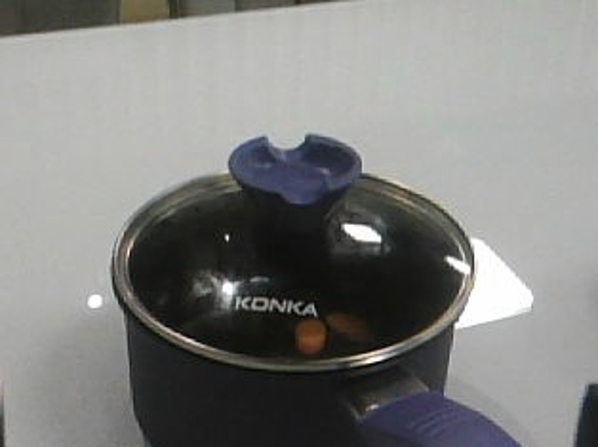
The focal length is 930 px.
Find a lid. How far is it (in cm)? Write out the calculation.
Pixel: (286, 263)
Opposite edges: (115, 252), (471, 252)
Size in the image = 471 − 115 = 356 px
True size ≈ 16.7 cm
Depth = focal length × true size ÷ size in the image = 930 × 16.7 ÷ 356 = 43.6 cm
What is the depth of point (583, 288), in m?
0.57
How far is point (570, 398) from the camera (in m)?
0.49
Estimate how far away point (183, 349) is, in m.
0.39
